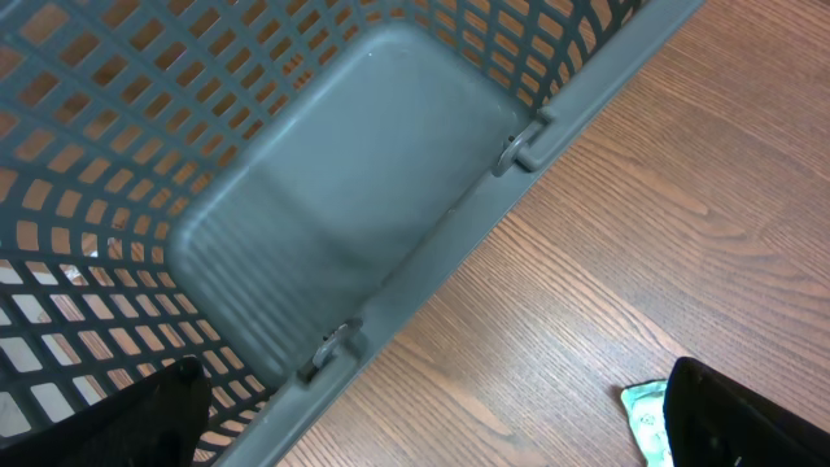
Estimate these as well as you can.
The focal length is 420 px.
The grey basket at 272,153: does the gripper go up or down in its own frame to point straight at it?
down
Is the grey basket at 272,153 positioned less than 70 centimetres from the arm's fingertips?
yes
